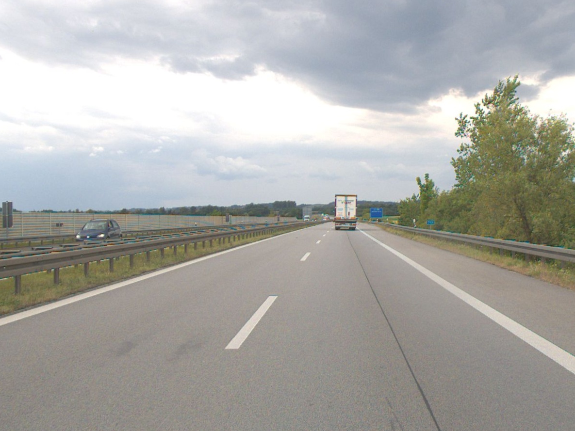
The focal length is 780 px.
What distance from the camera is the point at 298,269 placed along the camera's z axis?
21918 millimetres

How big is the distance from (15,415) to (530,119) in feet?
117

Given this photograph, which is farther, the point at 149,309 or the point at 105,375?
the point at 149,309

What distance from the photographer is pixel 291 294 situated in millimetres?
15191

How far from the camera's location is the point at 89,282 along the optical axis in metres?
17.5

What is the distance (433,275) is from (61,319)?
11.0 meters

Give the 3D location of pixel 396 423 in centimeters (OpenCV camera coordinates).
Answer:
(80, 146, 570)

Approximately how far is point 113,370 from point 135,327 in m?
2.91

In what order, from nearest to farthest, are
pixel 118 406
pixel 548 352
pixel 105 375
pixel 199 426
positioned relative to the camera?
pixel 199 426 → pixel 118 406 → pixel 105 375 → pixel 548 352

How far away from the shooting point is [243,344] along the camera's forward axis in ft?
30.8

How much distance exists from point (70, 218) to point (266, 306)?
167ft

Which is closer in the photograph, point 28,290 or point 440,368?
point 440,368

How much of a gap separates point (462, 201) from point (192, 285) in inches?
1357

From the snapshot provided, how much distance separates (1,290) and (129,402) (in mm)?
10253

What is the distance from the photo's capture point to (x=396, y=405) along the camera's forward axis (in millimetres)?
6342

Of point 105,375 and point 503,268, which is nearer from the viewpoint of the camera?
point 105,375

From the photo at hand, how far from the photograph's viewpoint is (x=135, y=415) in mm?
6043

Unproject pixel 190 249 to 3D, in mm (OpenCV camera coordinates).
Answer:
(-3935, 1323, 32569)

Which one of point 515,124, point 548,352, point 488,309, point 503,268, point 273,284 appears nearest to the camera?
point 548,352

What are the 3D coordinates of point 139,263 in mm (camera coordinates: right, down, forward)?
(-4351, 1348, 23697)

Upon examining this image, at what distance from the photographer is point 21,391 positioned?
6886 mm

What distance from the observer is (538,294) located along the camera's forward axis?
15.1 metres

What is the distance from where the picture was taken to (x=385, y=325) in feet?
35.9
